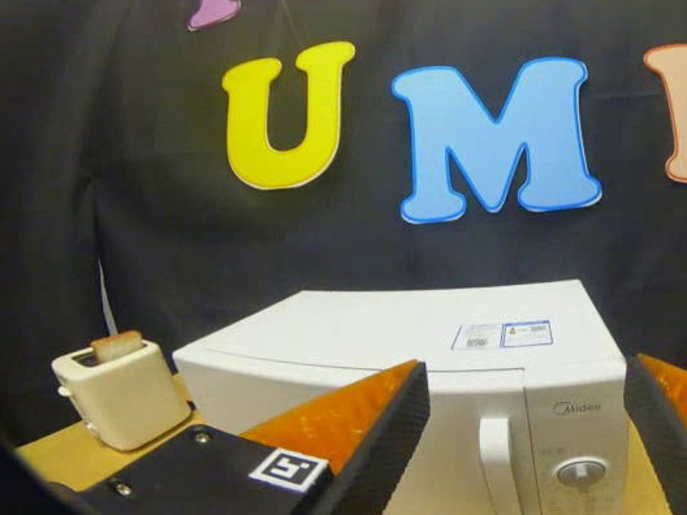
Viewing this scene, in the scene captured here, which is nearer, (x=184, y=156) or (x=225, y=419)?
(x=225, y=419)

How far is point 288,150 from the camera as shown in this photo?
792 millimetres

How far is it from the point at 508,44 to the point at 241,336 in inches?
26.14

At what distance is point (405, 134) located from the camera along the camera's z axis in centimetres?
70.0

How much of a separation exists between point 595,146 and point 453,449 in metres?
0.580

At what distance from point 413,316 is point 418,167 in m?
0.370

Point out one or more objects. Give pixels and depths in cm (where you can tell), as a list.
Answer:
- white microwave [449, 442]: 27.6 cm
- round dial [583, 472]: 24.1 cm
- small cream toaster [121, 390]

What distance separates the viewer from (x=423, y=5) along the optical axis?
668 millimetres

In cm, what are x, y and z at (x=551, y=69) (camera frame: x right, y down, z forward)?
(32.9, -36.6, 58.8)

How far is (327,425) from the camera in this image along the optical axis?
0.386 ft

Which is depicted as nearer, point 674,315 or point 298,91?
point 674,315

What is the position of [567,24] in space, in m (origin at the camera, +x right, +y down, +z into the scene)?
(0.362, -0.480, 0.569)

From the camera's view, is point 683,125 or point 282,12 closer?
point 683,125

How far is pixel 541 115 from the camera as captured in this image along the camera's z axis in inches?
23.77

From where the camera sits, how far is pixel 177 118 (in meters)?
0.885

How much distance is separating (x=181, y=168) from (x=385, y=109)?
18.81 inches

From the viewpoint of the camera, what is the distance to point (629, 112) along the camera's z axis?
0.543 meters

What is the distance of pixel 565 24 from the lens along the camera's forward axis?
571 mm
